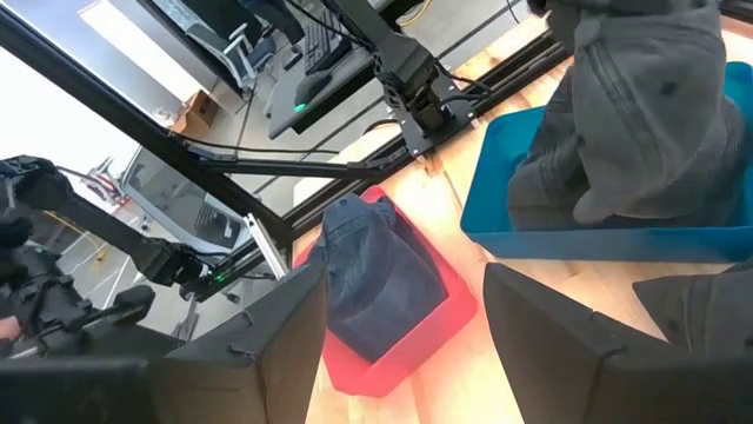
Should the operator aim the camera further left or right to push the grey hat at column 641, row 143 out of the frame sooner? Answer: Left
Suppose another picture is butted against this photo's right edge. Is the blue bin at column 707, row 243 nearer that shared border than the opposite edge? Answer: Yes
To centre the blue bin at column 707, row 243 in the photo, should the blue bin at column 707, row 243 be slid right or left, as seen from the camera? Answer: Left
